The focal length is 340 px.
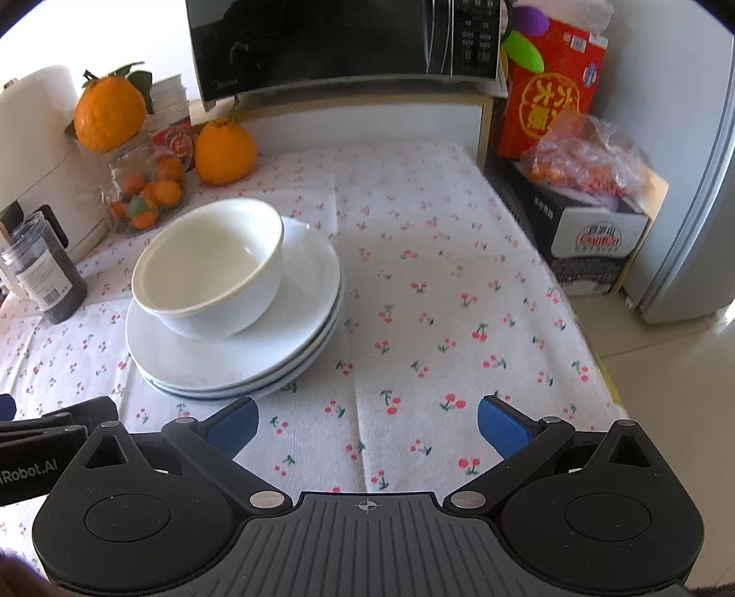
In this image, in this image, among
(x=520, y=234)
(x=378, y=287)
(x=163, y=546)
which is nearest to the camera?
(x=163, y=546)

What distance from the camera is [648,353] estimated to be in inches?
22.89

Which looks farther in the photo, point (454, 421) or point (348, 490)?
point (454, 421)

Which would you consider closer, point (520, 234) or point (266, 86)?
point (520, 234)

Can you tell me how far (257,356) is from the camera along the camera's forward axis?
0.221 metres

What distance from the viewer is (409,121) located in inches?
19.55

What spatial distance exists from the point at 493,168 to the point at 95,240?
2.697 feet

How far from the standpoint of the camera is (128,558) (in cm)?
3.4

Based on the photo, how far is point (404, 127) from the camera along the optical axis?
50.3 cm

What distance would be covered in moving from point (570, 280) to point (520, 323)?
0.508 m

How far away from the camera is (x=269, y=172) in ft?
1.498

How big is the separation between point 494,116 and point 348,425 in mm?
702

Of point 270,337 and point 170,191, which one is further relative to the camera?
point 170,191

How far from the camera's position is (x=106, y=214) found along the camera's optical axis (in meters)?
0.351

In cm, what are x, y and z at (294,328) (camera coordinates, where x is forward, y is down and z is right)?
(22.2, 0.7, -4.8)

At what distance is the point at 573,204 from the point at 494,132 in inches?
9.90

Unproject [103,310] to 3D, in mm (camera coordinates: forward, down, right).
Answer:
(288, -7, -284)

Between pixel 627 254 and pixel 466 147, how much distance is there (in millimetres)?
434

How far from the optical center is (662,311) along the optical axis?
57.1 centimetres

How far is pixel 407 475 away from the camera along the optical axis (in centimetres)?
18.9

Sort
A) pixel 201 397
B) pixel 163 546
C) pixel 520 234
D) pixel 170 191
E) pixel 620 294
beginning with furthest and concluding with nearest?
pixel 620 294, pixel 170 191, pixel 520 234, pixel 201 397, pixel 163 546

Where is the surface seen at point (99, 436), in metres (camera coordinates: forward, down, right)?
(0.066, 0.032, -0.072)

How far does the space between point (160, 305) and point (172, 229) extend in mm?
72
